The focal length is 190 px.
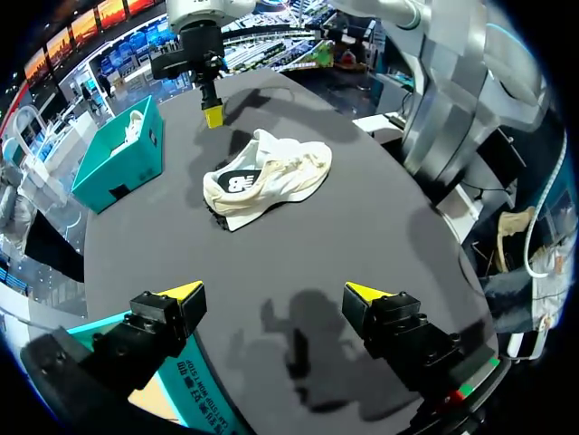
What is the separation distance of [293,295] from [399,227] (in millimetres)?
264

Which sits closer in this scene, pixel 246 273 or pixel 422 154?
pixel 246 273

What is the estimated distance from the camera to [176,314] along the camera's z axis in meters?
0.063

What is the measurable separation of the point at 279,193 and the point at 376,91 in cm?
270.4

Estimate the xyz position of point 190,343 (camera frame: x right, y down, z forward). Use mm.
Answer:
(-158, 214, 245)

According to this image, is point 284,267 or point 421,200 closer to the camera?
point 284,267

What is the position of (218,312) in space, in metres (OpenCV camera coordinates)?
(-0.116, 0.169, 0.297)

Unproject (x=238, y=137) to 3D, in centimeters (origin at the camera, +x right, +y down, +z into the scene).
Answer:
(-13.3, -23.3, 51.7)

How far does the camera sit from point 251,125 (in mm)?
544

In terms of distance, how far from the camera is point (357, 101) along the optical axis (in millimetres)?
2052

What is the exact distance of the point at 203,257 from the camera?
1.139ft

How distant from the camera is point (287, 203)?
0.400 m

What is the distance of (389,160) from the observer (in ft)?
1.500

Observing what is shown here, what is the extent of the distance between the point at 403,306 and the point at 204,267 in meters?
0.347

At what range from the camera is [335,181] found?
1.391ft

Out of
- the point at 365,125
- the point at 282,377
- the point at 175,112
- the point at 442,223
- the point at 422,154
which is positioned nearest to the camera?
the point at 282,377

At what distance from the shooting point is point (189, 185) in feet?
1.436

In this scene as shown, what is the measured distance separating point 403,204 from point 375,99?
258.0 centimetres

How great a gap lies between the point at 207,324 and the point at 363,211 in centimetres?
38.1

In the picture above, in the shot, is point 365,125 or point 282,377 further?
point 365,125

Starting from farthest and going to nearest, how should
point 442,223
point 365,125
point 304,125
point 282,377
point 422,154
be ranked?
point 365,125 > point 422,154 > point 304,125 > point 442,223 > point 282,377

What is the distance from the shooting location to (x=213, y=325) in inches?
11.20

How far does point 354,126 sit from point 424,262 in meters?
0.447
